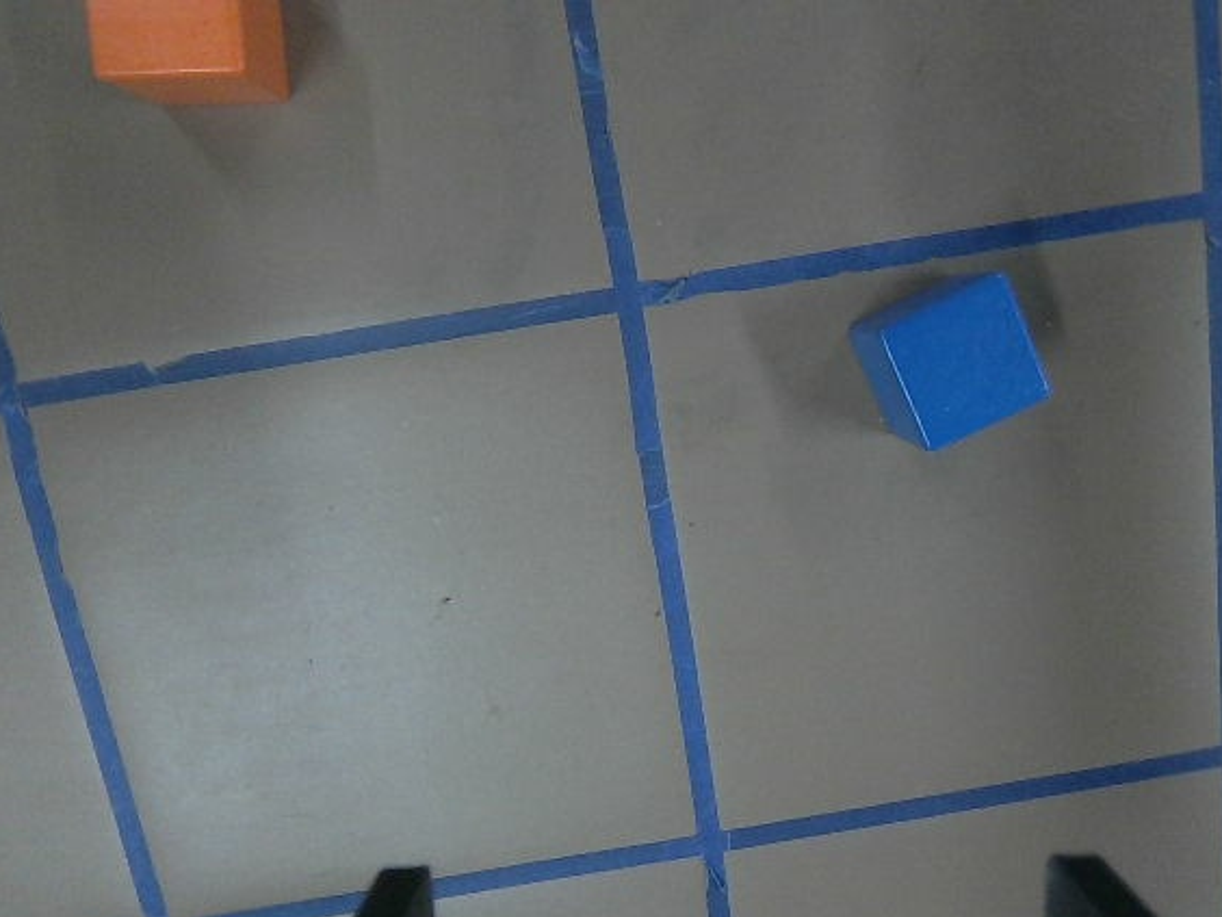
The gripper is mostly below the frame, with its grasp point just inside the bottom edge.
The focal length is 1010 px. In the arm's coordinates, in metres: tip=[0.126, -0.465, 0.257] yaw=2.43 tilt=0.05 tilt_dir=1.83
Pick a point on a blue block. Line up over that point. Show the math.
Blue block: at (950, 358)
Spot straight below the gripper: (661, 571)
Gap right in the image ≈ 0.102 m
Gap up in the image ≈ 0.084 m
Image right, in the arm's axes = (cos(yaw), sin(yaw)) = (cos(2.43), sin(2.43)) = (-0.757, 0.653)
Image up, in the arm's axes = (-sin(yaw), cos(yaw)) = (-0.653, -0.757)
Move = gap right · image right + gap up · image up = 0.102 · (-0.757, 0.653) + 0.084 · (-0.653, -0.757) = (-0.132, 0.003) m
Goal = tip + move = (0.126, -0.465) + (-0.132, 0.003) = (-0.006, -0.462) m
Distance to move = √((-0.132)² + 0.003²) = 0.132 m
Already lined up (within 0.02 m)? 0.132 ≥ 0.02, so no
